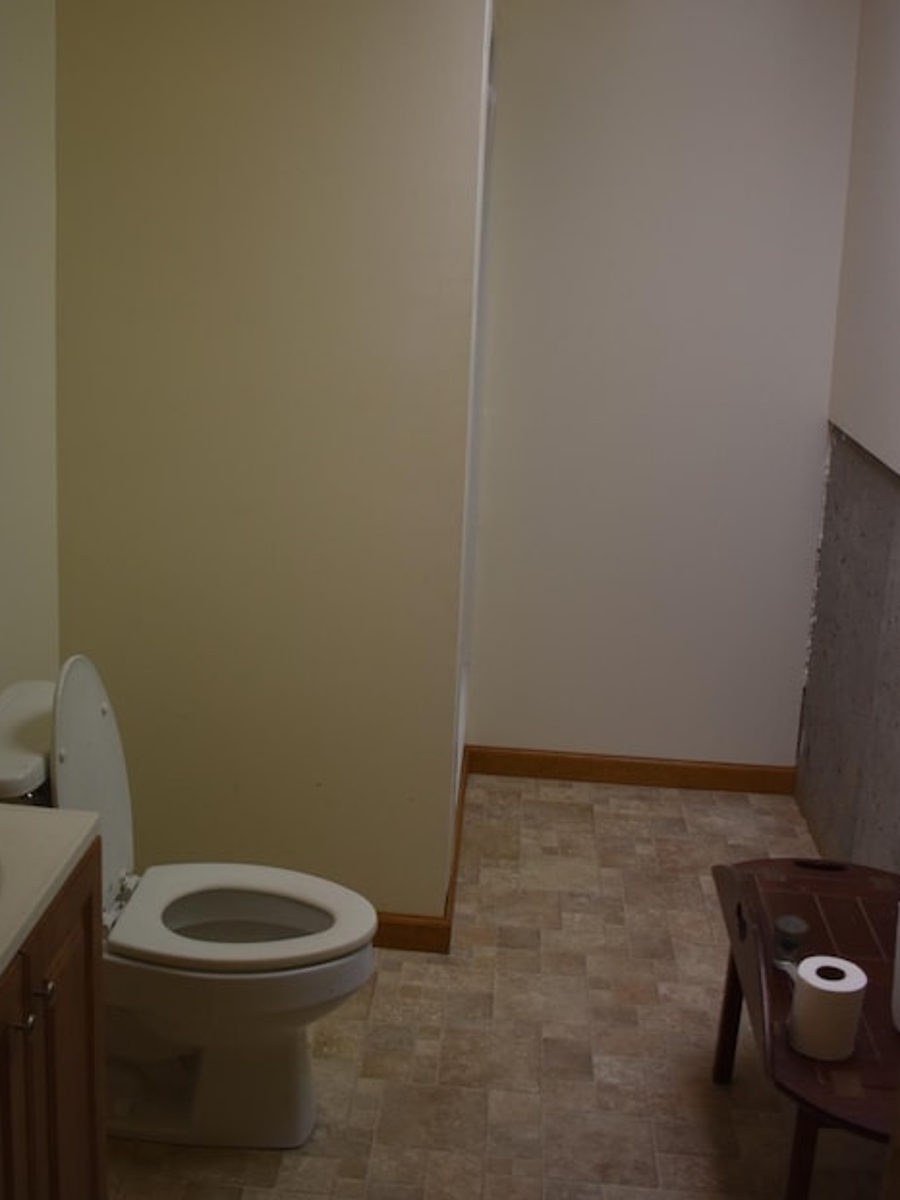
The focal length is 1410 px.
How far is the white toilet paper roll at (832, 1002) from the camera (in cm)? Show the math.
Endpoints: (827, 955), (827, 1063)
True size ≈ 16.7 cm
Apparent size = 1063 - 955 = 108 px
Distance = focal length × true size / apparent size = 1410 × 16.7 / 108 = 218.0 cm
